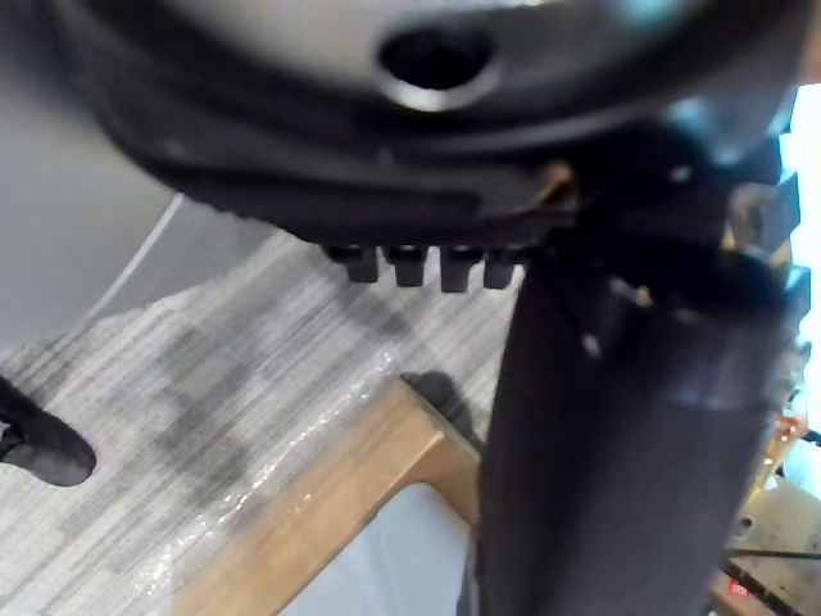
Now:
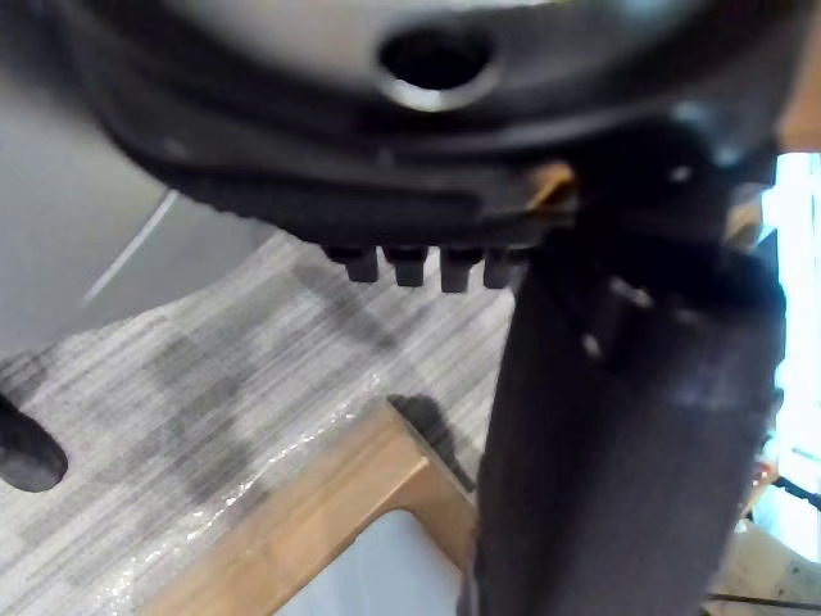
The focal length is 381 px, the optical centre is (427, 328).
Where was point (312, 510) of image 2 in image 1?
[334, 488]
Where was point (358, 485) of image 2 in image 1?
[376, 462]
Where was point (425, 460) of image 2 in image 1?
[440, 434]
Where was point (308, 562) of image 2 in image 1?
[333, 538]
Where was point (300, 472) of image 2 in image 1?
[321, 453]
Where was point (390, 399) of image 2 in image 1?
[403, 377]
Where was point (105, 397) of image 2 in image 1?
[125, 391]
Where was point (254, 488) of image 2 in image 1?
[278, 470]
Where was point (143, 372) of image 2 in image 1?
[157, 365]
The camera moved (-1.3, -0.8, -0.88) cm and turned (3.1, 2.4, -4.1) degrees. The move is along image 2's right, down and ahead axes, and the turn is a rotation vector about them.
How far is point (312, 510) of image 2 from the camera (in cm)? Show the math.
In image 1: (334, 488)
Lens distortion: small
Corrected for the turn = (334, 488) rotated by (-3.1, -2.4, 4.1) degrees = (302, 507)
Shift in x = 302 - 312 = -10 px
Pixels from centre = 302 - 427 = -125 px
Depth = (focal length * move right - pixels from centre * move ahead) / shift = (381 * (-1.3) - (-125) * (-0.88)) / (-10) = (-495.3 - 110) / (-10) = -605.3 / (-10) = 60.5 cm
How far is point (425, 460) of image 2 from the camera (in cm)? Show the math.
In image 1: (440, 434)
Lens distortion: small
Corrected for the turn = (440, 434) rotated by (-3.1, -2.4, 4.1) degrees = (416, 457)
Shift in x = 416 - 425 = -9 px, too small to triangulate
Estimated depth ~ 57.8 cm
